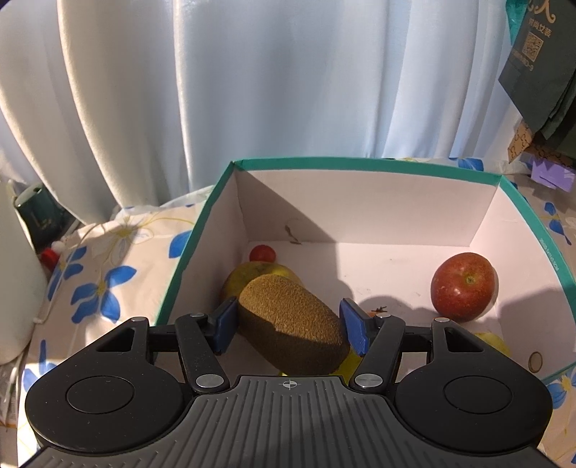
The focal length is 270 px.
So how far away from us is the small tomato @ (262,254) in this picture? 26.6cm
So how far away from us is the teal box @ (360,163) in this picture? 22.9cm
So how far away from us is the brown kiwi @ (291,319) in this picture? 12.3cm
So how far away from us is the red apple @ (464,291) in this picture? 19.3cm
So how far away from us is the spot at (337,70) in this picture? 33.4cm
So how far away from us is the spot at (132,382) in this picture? 5.3cm
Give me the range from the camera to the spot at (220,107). 32.6cm
